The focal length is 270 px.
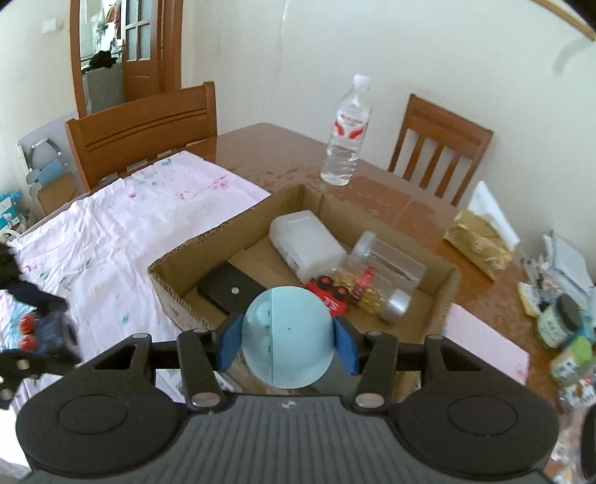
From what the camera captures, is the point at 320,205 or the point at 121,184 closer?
the point at 320,205

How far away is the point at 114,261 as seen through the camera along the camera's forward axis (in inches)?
12.86

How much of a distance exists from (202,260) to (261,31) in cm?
151.9

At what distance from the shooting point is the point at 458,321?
0.328 m

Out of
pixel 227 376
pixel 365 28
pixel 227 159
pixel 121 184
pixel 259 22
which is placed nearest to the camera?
pixel 227 376

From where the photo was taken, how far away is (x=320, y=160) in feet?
1.986

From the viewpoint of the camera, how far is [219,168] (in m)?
0.509

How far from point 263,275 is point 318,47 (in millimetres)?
1281

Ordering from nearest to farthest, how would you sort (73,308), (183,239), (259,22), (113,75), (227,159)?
(73,308)
(183,239)
(227,159)
(259,22)
(113,75)

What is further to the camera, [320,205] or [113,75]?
[113,75]

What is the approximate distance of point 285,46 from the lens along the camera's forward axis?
1.148m

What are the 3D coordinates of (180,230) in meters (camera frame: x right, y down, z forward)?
(-0.158, -0.037, 0.384)

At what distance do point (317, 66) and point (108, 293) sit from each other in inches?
52.77

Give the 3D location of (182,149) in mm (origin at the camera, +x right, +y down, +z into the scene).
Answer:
(-246, -245, 576)

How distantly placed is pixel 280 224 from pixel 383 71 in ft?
3.563

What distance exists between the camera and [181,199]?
437mm

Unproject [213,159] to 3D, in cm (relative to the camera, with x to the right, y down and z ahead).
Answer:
(-16.2, -20.6, 55.6)

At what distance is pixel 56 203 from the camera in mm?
1020

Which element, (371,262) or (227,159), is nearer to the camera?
(371,262)

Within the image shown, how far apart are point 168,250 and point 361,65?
46.68 inches

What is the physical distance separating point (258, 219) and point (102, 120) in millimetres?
454

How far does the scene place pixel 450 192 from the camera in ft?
3.420

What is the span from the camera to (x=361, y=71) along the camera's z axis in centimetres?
102.9
